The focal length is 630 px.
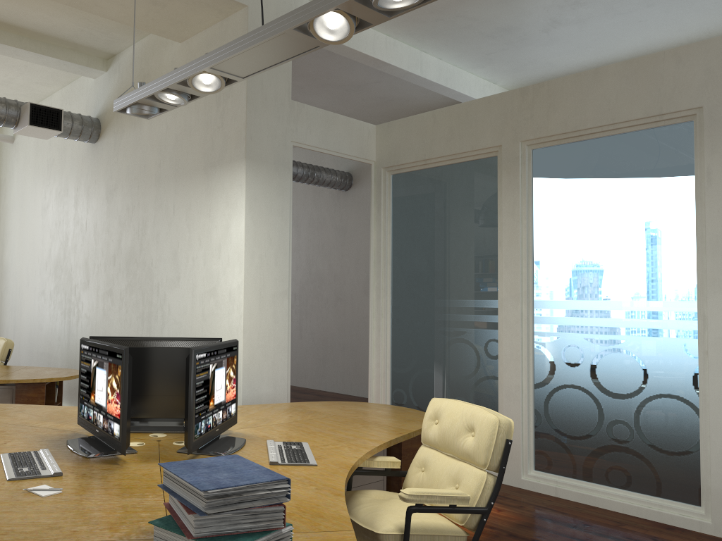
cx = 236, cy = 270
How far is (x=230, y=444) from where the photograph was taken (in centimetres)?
334

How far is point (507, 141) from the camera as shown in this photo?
5475 mm

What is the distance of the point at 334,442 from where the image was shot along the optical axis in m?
3.49

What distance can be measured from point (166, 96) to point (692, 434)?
14.3 feet

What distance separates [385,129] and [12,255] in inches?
246

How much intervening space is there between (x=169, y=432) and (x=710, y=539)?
3665 mm

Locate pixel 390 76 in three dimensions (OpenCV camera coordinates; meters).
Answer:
(1.98, -2.48, 7.99)

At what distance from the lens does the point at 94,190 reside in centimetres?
774

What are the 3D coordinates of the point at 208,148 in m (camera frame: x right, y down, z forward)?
(-0.26, -1.15, 5.90)

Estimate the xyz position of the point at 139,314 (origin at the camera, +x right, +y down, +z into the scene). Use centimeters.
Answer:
(-105, 48, 675)

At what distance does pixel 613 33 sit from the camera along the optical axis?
21.8 ft

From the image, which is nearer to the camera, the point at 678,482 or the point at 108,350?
the point at 108,350

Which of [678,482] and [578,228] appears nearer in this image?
[678,482]

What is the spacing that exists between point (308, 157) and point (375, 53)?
4.83 m

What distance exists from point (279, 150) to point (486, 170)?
6.21 feet

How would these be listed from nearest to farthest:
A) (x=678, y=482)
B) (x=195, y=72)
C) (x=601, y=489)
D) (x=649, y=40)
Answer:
(x=195, y=72) → (x=678, y=482) → (x=601, y=489) → (x=649, y=40)

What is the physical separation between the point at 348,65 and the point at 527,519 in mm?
5388

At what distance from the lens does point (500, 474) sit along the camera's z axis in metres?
2.91

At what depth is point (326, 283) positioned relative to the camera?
11.0 metres

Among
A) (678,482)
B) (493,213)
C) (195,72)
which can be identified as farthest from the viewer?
(493,213)

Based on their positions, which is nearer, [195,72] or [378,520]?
[378,520]

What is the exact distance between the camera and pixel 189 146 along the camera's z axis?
242 inches

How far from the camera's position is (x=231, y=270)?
218 inches
